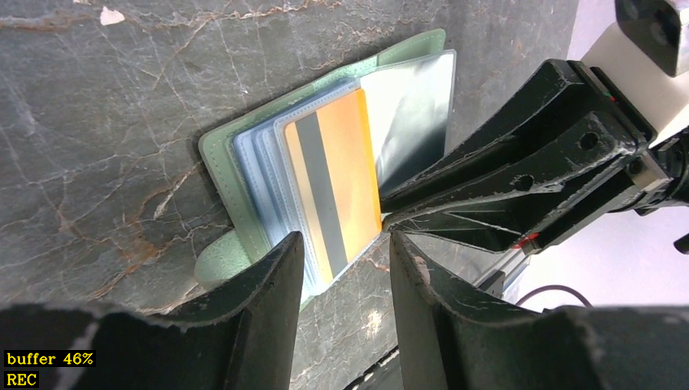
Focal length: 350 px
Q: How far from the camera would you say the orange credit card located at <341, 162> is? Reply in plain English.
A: The orange credit card located at <341, 162> sits 16.8 centimeters from the camera.
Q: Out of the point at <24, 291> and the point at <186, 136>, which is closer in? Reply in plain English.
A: Weighing the point at <24, 291> against the point at <186, 136> for camera distance, the nearer is the point at <24, 291>.
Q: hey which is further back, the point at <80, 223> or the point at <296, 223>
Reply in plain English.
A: Out of the point at <80, 223> and the point at <296, 223>, the one further from the camera is the point at <296, 223>.
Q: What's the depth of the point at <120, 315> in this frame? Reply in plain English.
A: The point at <120, 315> is at a depth of 3.5 centimeters.
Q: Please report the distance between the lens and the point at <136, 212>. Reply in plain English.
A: The camera sees the point at <136, 212> at a depth of 11.6 centimeters.
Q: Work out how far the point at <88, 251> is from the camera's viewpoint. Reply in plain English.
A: In camera coordinates, the point at <88, 251> has a depth of 10.7 centimeters.
